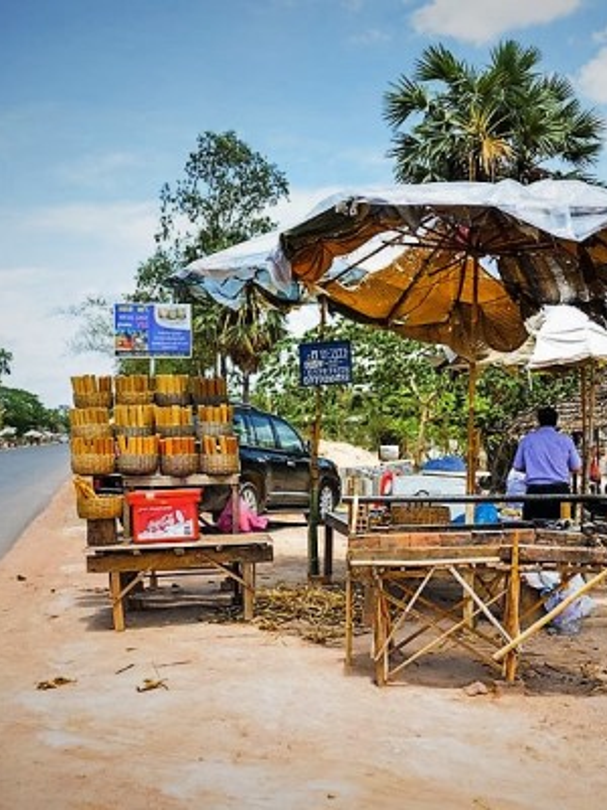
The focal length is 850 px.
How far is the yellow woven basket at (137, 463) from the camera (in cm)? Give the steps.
Endpoints: (116, 464), (158, 464)
Physical span ~ 35.4 cm
Span in the image = 158 - 116 = 42 px
Distance = focal length * physical span / span in the image = 850 * 35.4 / 42 = 716.4 cm
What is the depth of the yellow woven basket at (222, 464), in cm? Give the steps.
Endpoints: (200, 465), (239, 464)
Physical span ~ 35.1 cm
Span in the image = sqrt((239 - 200)**2 + (465 - 464)**2) = 39 px
Distance = focal length * physical span / span in the image = 850 * 35.1 / 39 = 765.0 cm
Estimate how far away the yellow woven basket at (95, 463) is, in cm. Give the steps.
Endpoints: (70, 464), (115, 464)
Physical span ~ 38.0 cm
Span in the image = 115 - 70 = 45 px
Distance = focal length * physical span / span in the image = 850 * 38.0 / 45 = 717.8 cm
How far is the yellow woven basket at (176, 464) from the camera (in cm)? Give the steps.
Endpoints: (159, 466), (198, 465)
Physical span ~ 33.7 cm
Span in the image = sqrt((198 - 159)**2 + (466 - 465)**2) = 39 px
Distance = focal length * physical span / span in the image = 850 * 33.7 / 39 = 734.5 cm
